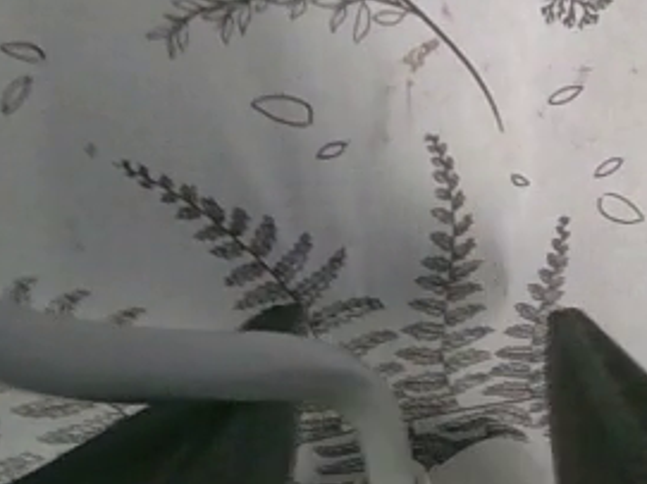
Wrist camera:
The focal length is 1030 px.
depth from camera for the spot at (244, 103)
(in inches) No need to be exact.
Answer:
roughly 5 inches
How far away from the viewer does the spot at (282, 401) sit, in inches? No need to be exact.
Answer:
roughly 5 inches
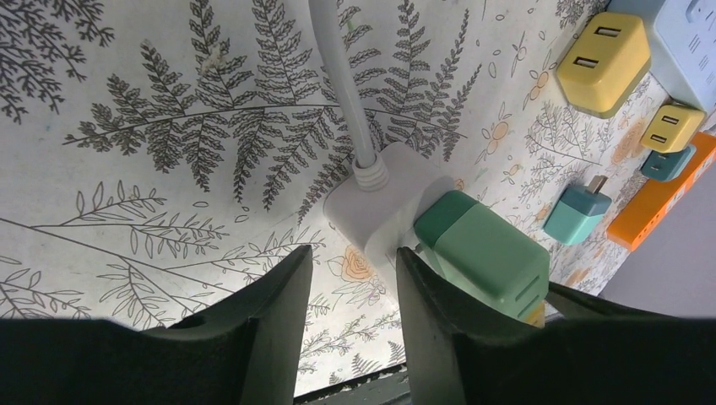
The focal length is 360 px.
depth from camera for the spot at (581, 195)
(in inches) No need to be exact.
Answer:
roughly 12 inches
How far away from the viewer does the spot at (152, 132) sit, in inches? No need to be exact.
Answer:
roughly 4 inches
